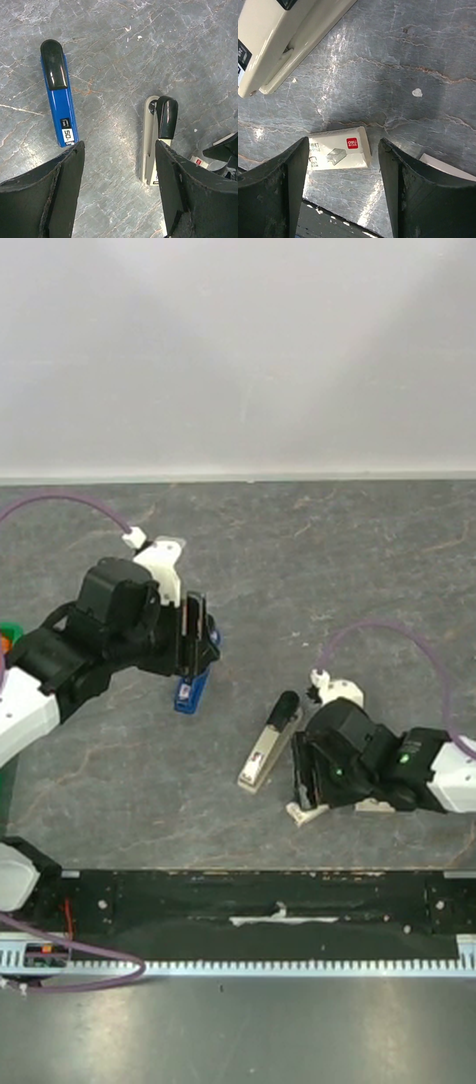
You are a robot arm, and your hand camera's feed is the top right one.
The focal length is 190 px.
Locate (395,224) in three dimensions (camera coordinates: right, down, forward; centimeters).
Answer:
(2.0, 5.5, 10.2)

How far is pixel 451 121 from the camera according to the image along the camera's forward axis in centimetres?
14.4

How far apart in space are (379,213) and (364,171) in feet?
0.16

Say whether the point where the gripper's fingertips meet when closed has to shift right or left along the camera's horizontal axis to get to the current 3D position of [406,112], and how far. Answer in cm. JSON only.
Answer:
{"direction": "right", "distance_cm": 4.8}

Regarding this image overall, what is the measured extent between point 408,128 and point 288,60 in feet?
0.35

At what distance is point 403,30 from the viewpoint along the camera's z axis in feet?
0.43

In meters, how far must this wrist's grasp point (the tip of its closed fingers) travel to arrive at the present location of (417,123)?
0.06

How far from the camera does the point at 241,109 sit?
0.18 meters

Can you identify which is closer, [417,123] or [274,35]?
[274,35]

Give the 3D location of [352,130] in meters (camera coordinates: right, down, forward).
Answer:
(-0.003, 0.009, 0.151)

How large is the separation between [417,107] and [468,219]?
104 mm

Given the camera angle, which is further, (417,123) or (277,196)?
(417,123)

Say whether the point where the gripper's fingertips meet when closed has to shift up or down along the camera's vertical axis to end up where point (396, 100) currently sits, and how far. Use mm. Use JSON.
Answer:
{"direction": "up", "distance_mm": 32}

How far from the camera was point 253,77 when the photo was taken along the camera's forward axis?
125 millimetres

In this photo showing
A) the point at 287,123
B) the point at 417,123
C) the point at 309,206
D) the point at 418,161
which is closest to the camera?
the point at 418,161

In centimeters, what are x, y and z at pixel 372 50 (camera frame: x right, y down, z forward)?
(1.1, -4.8, 13.9)

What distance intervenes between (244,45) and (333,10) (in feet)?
0.21

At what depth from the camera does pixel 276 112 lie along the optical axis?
0.580 feet

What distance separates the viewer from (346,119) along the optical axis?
0.535 feet

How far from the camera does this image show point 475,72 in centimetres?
12.9

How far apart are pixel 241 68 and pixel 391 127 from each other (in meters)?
0.12

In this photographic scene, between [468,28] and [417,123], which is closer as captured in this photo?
[468,28]

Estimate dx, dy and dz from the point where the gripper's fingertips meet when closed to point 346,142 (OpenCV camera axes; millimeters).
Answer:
(3, 0, 3)

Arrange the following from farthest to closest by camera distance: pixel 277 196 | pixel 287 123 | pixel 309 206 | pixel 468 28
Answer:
1. pixel 309 206
2. pixel 287 123
3. pixel 468 28
4. pixel 277 196

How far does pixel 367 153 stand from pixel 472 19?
0.11 metres

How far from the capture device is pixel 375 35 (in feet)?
0.44

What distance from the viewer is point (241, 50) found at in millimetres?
115
